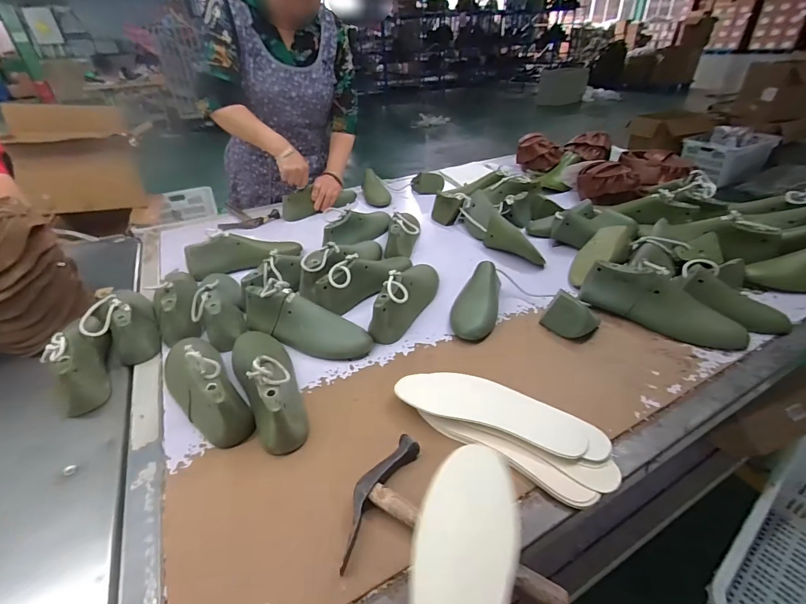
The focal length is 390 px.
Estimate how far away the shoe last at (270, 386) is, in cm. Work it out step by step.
Endpoints: (247, 330), (294, 452)
Physical span ≈ 19.2 cm
Span in the image = √((294 − 247)² + (452 − 330)²) = 131 px
Distance = focal length × physical span ÷ span in the image = 390 × 19.2 ÷ 131 = 57.2 cm
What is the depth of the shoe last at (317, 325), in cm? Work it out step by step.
Endpoints: (246, 292), (371, 350)
Physical span ≈ 24.2 cm
Span in the image = √((371 − 246)² + (350 − 292)²) = 138 px
Distance = focal length × physical span ÷ span in the image = 390 × 24.2 ÷ 138 = 68.4 cm
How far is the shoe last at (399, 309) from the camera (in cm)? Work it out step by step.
Endpoints: (431, 266), (371, 337)
Physical span ≈ 17.5 cm
Span in the image = √((431 − 371)² + (337 − 266)²) = 93 px
Distance = focal length × physical span ÷ span in the image = 390 × 17.5 ÷ 93 = 73.4 cm
